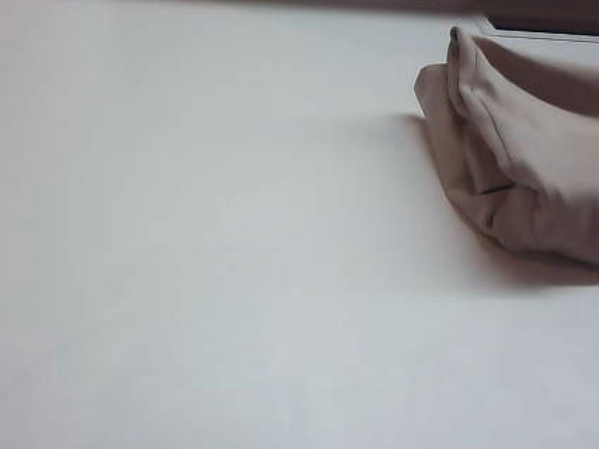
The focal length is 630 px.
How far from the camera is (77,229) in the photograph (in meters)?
0.34

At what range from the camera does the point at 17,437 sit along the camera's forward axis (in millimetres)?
232

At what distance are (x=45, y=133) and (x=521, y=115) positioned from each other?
0.994 feet

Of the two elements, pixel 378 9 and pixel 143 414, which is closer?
pixel 143 414

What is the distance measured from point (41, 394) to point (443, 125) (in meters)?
0.30

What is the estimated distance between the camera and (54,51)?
1.718 feet

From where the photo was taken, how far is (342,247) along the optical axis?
342mm

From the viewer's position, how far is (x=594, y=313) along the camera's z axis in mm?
315

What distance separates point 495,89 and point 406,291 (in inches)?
6.60

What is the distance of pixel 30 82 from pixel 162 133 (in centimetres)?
12.7

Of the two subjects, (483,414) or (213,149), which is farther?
(213,149)

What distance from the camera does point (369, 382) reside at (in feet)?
0.88

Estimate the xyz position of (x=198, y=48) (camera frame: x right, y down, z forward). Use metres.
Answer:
(-0.087, -0.152, 0.552)

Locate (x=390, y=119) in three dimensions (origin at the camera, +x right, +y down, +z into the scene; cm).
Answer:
(6.6, -7.6, 47.0)

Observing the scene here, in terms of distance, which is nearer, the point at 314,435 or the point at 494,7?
the point at 314,435

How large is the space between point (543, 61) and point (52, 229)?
339mm

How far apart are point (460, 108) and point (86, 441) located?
0.29m

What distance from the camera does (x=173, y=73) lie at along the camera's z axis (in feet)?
1.66

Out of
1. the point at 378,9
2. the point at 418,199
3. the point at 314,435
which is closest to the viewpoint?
the point at 314,435

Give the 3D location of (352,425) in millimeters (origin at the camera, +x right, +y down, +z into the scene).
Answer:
(21, 79, 249)

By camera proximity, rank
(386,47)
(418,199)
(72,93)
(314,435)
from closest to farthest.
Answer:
(314,435)
(418,199)
(72,93)
(386,47)

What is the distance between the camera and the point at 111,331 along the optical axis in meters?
0.28

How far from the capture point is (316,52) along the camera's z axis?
56.5 cm
